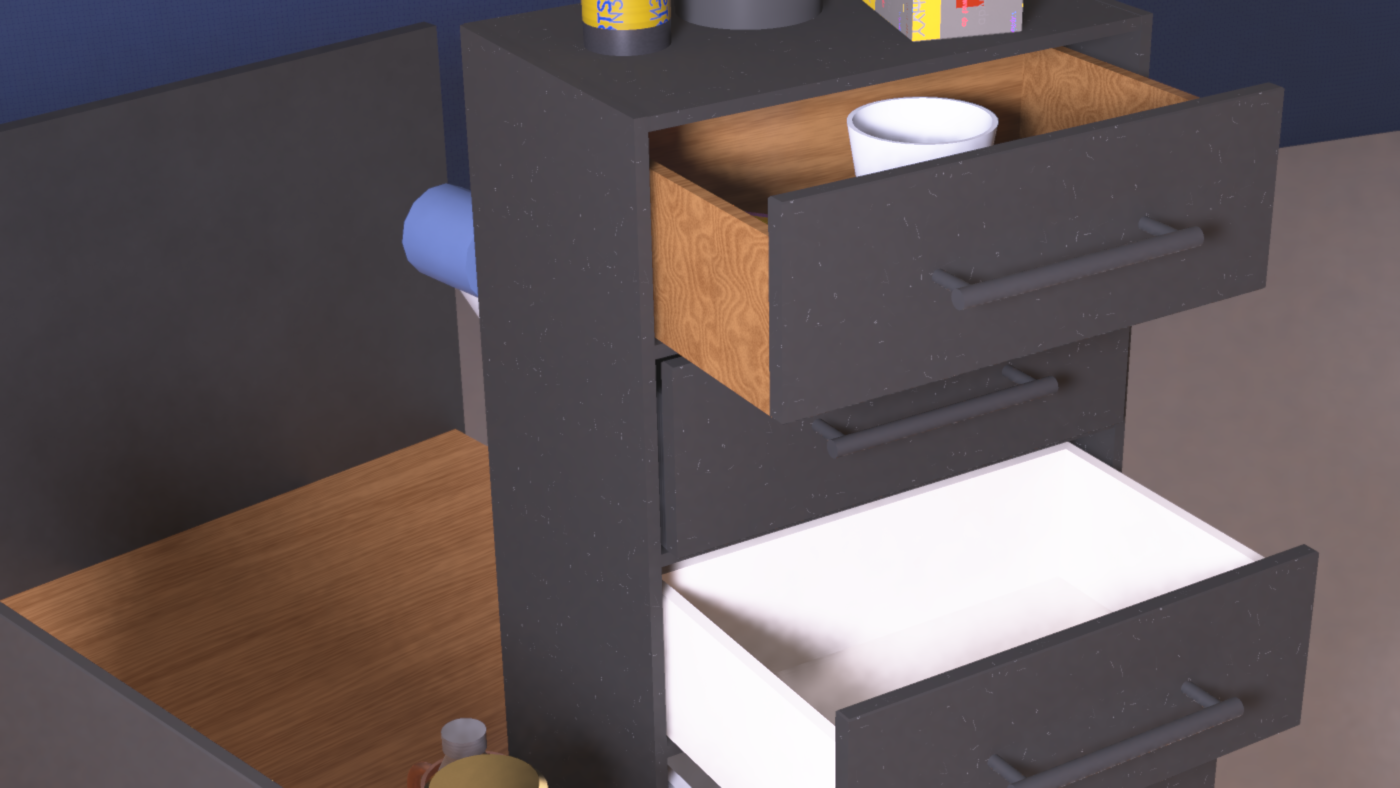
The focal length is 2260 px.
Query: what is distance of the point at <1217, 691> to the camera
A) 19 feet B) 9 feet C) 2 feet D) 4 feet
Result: D) 4 feet
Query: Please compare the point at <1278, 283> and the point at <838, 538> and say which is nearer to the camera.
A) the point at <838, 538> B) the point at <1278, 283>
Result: A) the point at <838, 538>
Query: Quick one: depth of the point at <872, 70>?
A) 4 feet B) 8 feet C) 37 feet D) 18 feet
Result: A) 4 feet
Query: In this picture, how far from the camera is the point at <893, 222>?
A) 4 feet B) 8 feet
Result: A) 4 feet
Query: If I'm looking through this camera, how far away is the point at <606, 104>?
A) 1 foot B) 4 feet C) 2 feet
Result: B) 4 feet
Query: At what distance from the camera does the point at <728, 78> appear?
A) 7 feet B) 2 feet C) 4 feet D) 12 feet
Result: C) 4 feet
